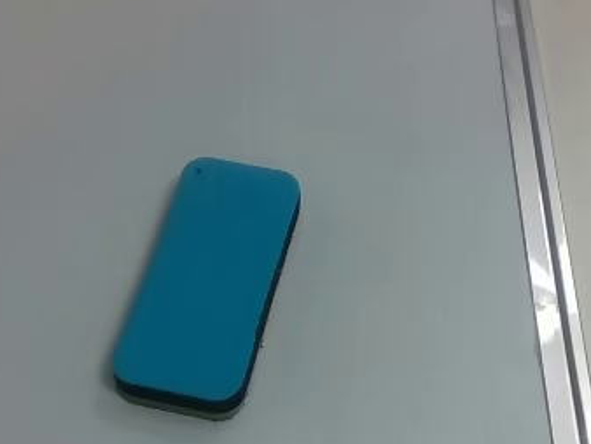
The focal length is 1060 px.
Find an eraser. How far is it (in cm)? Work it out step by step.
Location: (207, 289)
Opposite edges: (143, 267), (270, 305)
Span in pixels = √((270 − 143)² + (305 − 267)²) = 133 px
True span ≈ 5.1 cm
Distance = focal length × true span / span in pixels = 1060 × 5.1 / 133 = 40.6 cm
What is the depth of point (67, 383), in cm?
40.8
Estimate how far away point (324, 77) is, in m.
0.498
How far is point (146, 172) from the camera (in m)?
0.463
